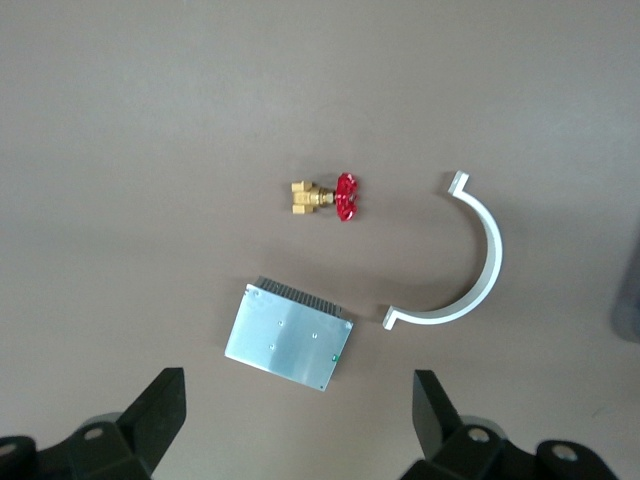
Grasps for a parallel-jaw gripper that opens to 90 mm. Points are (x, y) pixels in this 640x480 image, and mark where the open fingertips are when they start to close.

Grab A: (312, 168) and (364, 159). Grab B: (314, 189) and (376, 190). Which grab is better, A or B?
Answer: B

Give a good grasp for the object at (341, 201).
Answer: [[326, 195], [364, 195]]

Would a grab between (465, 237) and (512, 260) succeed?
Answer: Yes

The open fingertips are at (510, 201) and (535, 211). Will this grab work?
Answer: No

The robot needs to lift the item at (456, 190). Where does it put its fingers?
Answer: [[469, 266], [502, 277]]

